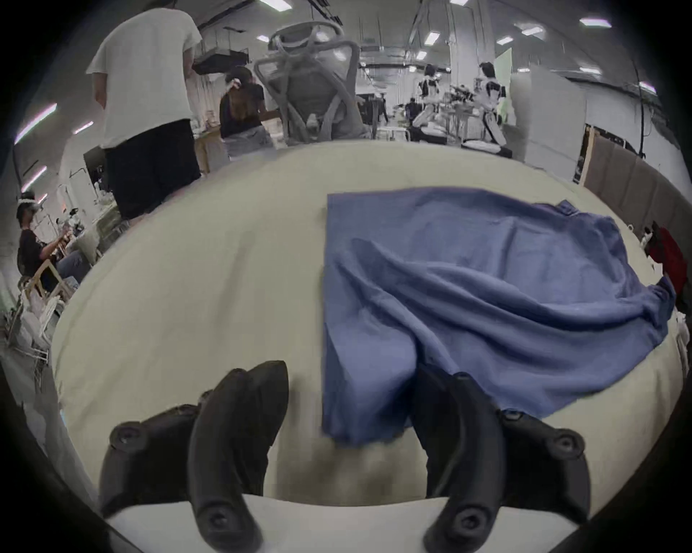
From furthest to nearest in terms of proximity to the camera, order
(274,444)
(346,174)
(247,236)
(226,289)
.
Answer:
1. (346,174)
2. (247,236)
3. (226,289)
4. (274,444)

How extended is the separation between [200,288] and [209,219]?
20.1 centimetres

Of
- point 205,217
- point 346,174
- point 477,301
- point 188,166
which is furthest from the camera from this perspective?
point 188,166

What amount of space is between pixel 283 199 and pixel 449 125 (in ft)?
13.143

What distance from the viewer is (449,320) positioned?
13.3 cm

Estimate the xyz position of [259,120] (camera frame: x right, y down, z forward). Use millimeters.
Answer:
(-585, -1059, 1039)

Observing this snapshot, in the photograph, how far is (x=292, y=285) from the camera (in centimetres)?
17.3

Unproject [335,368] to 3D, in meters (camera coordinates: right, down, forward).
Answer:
(-0.006, 0.053, 0.111)

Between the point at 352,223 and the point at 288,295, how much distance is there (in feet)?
0.374

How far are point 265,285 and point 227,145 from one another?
1463 mm

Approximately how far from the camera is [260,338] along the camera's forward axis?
13.6 cm

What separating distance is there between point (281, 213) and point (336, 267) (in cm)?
15.7

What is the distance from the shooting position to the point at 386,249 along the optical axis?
7.59 inches

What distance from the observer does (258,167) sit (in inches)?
22.60

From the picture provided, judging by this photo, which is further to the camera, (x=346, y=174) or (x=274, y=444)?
(x=346, y=174)

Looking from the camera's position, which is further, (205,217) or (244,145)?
(244,145)

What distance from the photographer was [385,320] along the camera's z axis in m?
0.136

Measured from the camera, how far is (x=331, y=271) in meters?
0.174

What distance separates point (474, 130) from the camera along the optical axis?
2.306m

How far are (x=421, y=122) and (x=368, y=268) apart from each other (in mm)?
3732

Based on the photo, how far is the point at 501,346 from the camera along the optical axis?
113 mm

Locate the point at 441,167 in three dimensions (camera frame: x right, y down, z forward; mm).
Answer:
(236, -273, 428)

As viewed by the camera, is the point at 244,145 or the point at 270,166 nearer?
the point at 270,166
